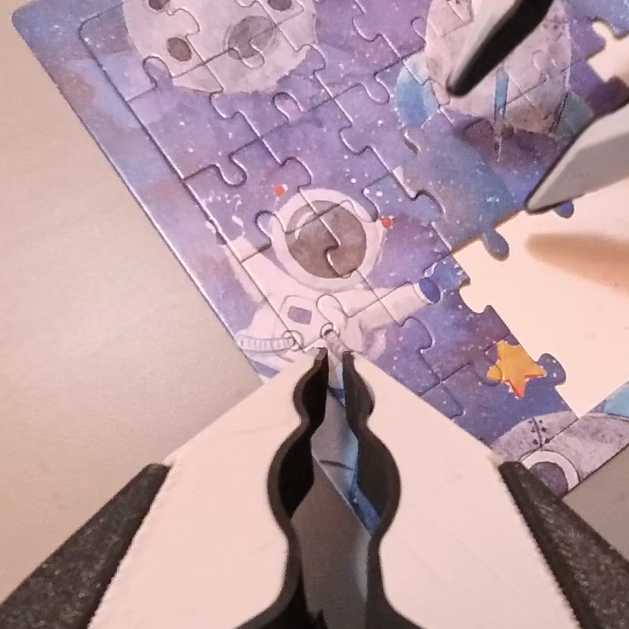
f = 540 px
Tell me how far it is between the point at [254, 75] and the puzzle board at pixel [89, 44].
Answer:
~5.1cm
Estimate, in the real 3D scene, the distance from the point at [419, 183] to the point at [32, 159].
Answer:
~11.5cm
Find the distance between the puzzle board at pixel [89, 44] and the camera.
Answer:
~19.1cm
